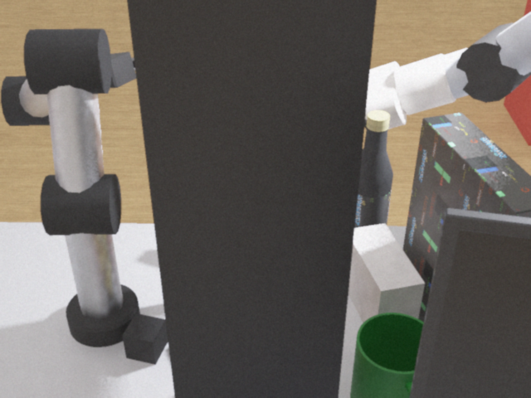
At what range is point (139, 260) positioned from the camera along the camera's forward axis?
1.013 metres

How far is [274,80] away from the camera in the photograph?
0.440 m

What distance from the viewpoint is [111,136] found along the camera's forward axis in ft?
9.876

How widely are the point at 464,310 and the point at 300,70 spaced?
185mm

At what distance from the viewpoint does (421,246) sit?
0.860m

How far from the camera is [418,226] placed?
0.861m

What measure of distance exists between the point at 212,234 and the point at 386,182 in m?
0.487

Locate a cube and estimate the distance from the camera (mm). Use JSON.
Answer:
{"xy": [145, 338], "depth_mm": 828}

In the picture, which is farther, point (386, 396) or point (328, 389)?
point (386, 396)

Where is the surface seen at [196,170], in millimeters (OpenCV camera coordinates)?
(-49, -20, 469)

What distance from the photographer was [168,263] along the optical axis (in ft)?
1.683

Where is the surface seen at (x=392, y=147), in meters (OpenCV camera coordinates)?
(0.560, -0.228, 2.933)

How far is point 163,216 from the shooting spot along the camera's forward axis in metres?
0.487

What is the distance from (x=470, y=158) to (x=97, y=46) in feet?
1.378

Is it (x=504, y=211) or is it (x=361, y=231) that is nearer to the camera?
(x=504, y=211)

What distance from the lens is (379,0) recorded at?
4.539m

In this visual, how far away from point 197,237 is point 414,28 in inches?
152.93

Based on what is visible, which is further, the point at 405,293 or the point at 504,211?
the point at 405,293
